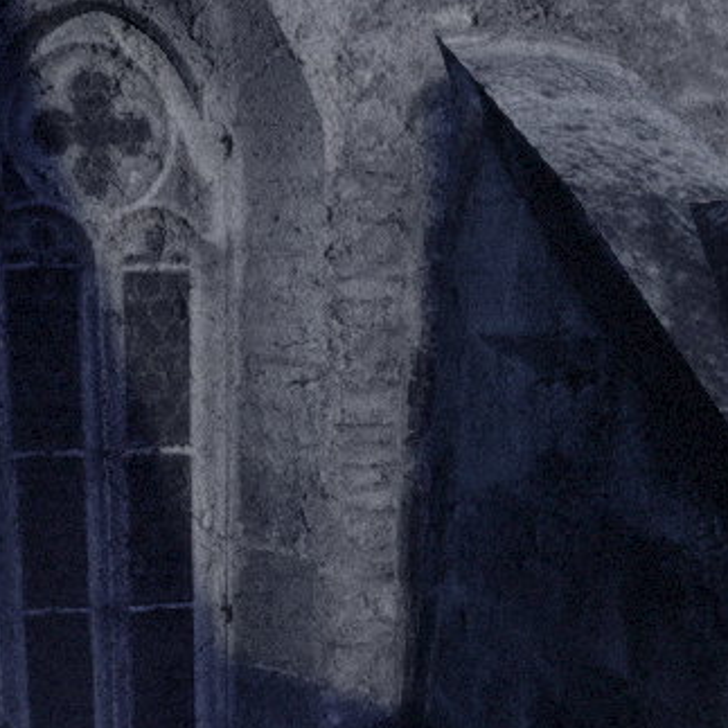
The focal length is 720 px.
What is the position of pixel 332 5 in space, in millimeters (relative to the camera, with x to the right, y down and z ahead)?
(-124, -1033, 2348)

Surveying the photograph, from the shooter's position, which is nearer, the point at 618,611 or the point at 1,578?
the point at 618,611

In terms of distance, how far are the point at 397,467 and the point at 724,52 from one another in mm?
1794

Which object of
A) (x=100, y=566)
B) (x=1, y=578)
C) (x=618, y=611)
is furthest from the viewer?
(x=100, y=566)

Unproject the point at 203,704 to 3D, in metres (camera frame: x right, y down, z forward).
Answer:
(-0.60, 1.30, 2.52)

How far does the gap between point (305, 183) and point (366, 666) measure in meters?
1.67

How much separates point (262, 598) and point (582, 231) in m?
1.54

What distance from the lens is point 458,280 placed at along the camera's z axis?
8.05 feet

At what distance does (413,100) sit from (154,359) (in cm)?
116

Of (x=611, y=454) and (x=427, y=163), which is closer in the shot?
(x=611, y=454)

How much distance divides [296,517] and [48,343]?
1.02m

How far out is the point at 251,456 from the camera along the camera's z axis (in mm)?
2474

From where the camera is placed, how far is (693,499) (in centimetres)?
167

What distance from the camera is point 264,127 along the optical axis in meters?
2.41

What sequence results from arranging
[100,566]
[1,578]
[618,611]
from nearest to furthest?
[618,611], [1,578], [100,566]

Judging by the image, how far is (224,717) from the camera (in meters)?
2.55

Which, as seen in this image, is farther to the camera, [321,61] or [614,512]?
[321,61]

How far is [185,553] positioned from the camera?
2483mm

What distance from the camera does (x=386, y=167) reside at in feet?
8.03

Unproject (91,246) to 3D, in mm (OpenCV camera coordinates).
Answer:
(-908, -381, 2343)

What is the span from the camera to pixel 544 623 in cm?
204

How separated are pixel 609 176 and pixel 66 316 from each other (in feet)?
5.35

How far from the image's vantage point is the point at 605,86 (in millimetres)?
2461
